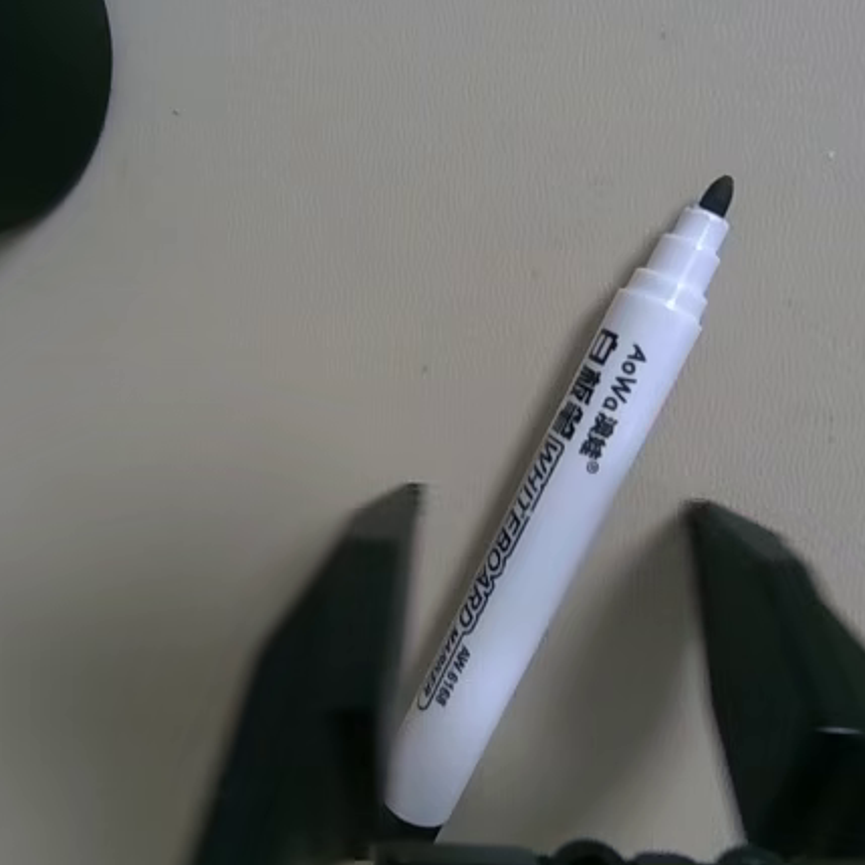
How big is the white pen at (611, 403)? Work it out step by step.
True size ≈ 11.9 cm
Opposite edges: (403, 820), (724, 178)
Size in pixels = √((724 − 403)² + (820 − 178)²) = 718 px
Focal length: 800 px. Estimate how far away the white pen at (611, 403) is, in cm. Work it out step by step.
Depth = focal length × true size / size in pixels = 800 × 11.9 / 718 = 13.3 cm
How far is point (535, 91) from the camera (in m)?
0.130
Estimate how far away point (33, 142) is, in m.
0.133
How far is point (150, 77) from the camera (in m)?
0.142
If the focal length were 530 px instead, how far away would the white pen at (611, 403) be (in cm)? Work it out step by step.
Depth = focal length × true size / size in pixels = 530 × 11.9 / 718 = 8.8 cm
